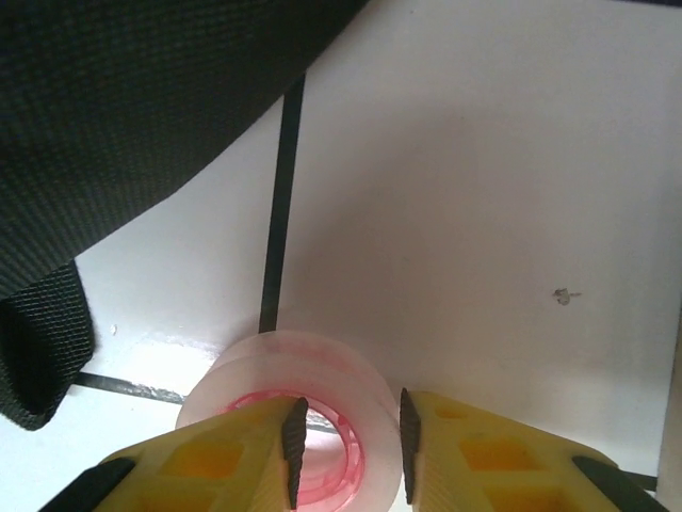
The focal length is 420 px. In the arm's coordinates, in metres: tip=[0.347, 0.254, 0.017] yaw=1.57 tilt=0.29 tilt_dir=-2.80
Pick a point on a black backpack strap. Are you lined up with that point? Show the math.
Black backpack strap: pixel (43, 341)
Spot straight below the gripper: (350, 416)
Gap right in the picture ~ -0.075 m
Gap up in the picture ~ 0.014 m
Picture right, in the arm's axes = (cos(yaw), sin(yaw)) = (cos(1.57), sin(1.57)) = (0.001, 1.000)
Picture up, in the arm's axes = (-sin(yaw), cos(yaw)) = (-1.000, 0.001)
Move = gap right * picture right + gap up * picture up = -0.075 * (0.001, 1.000) + 0.014 * (-1.000, 0.001) = (-0.014, -0.075) m
Target = tip + move = (0.347, 0.254) + (-0.014, -0.075) = (0.333, 0.179) m
Distance to move = sqrt((-0.014)**2 + (-0.075)**2) = 0.076 m
Lined up (within 0.02 m)? 0.076 >= 0.02, so no
